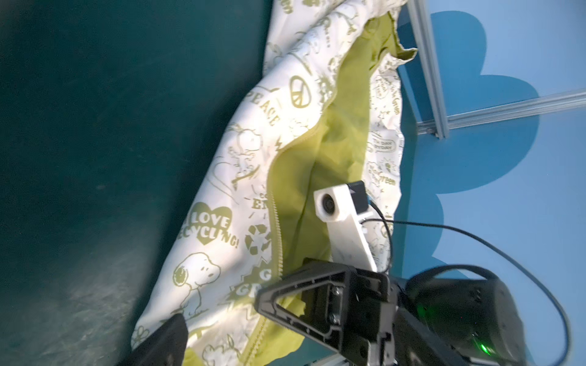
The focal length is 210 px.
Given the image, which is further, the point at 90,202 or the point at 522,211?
the point at 522,211

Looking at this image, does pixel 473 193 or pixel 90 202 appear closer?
pixel 90 202

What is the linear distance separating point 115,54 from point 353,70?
0.943 feet

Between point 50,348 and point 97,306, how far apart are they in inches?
1.08

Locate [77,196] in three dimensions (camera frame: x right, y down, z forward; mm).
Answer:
(-133, -4, 129)

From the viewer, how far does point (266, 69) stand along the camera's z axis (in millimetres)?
226

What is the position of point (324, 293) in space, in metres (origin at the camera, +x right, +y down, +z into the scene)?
(0.031, 0.074, 0.176)

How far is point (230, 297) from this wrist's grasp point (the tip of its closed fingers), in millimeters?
78

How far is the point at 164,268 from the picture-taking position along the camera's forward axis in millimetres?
151

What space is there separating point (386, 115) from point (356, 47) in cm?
21.5

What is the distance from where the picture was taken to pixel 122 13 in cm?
14.1

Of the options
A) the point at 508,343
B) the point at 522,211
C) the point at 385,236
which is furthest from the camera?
the point at 522,211

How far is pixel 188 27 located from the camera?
0.172 metres

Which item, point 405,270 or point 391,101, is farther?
point 405,270

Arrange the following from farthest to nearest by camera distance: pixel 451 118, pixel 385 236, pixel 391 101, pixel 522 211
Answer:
pixel 451 118, pixel 522 211, pixel 391 101, pixel 385 236

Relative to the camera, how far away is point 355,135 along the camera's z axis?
27.1 cm

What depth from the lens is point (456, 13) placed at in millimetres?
467

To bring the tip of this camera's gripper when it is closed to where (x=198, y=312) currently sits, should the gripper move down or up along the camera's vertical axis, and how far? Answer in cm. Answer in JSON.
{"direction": "down", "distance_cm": 2.5}

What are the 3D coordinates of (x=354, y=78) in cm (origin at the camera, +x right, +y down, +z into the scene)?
(9.8, -17.0, 30.4)

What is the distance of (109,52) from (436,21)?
2.194 feet

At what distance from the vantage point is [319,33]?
0.748 ft

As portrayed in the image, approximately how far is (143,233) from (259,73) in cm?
18.7

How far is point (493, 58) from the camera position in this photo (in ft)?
1.749

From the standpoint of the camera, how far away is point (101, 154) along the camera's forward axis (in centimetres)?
13.6

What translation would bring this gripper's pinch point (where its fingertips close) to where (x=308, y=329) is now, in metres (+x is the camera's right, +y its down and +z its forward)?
(0.017, 0.045, 0.070)

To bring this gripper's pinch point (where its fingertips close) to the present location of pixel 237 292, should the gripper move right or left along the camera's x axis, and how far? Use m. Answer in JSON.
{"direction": "left", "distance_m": 0.039}

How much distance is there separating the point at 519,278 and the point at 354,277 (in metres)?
0.724
